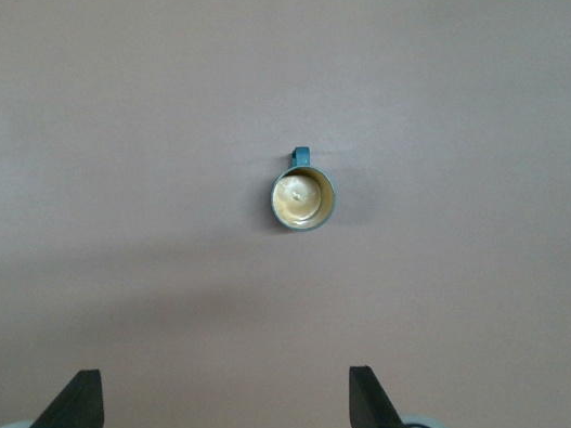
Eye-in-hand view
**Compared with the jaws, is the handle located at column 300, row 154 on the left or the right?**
right

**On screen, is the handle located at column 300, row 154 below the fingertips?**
no

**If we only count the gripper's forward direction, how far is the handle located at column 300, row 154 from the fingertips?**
approx. 16.9 inches

